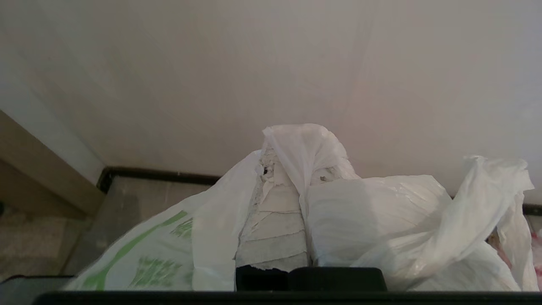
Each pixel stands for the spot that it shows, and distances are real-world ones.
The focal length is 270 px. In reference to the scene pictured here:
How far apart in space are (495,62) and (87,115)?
0.778 meters

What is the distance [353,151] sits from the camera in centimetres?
61.7

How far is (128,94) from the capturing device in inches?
21.20

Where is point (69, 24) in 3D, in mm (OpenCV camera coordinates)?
(-314, -199, 418)

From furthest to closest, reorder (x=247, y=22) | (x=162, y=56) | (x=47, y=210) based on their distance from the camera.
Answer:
(x=47, y=210) → (x=162, y=56) → (x=247, y=22)

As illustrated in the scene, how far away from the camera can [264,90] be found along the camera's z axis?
19.30 inches

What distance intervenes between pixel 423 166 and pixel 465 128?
0.468 feet

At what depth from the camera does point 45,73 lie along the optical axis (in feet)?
1.686

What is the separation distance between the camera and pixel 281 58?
1.408 ft

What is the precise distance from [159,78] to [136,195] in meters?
0.448

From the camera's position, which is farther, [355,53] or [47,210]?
[47,210]

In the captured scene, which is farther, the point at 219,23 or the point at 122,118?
the point at 122,118

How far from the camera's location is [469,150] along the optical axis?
0.571 meters

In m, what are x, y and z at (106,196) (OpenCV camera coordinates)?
(-0.490, 0.129, 0.800)

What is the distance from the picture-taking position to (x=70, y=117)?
2.047 ft

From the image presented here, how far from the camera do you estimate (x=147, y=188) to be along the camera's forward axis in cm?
81.1

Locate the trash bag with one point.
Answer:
(394, 220)

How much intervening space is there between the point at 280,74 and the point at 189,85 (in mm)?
171
